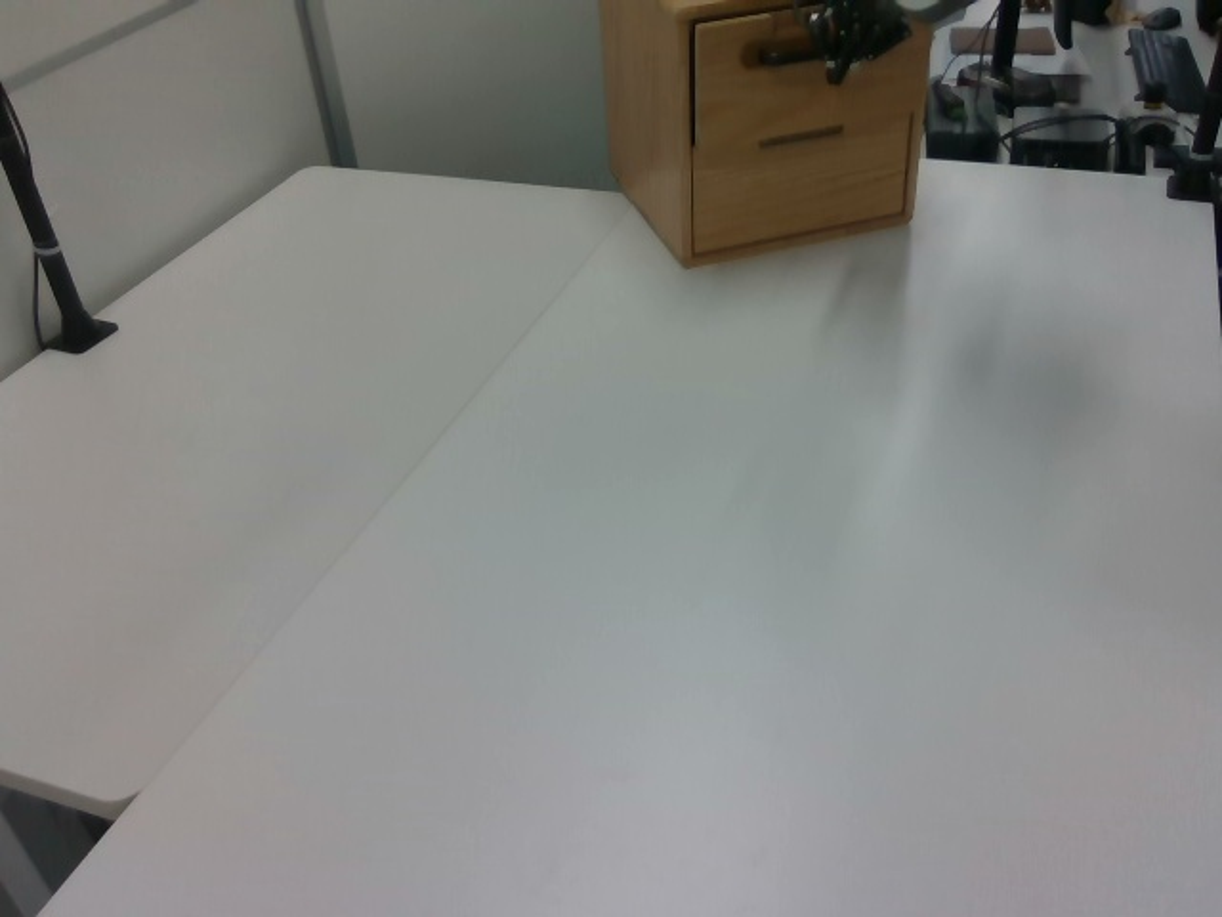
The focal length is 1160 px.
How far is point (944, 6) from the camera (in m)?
1.099
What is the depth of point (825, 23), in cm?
133.5
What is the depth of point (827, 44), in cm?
135.6
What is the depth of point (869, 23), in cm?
133.4
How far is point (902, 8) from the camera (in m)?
1.127
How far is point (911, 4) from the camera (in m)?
1.113
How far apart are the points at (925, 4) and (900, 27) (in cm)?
26.2
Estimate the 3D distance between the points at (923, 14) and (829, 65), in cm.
28.7
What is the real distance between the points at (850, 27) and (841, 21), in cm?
1.3
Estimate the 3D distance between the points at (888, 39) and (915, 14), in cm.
24.9
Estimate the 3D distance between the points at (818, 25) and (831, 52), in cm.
5.0
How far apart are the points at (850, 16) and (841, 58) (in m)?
0.065
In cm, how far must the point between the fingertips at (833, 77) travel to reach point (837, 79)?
0.9
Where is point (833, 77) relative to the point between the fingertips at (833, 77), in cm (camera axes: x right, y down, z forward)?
-0.3, 0.5, -1.5
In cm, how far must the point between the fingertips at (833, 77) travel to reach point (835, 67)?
2.6
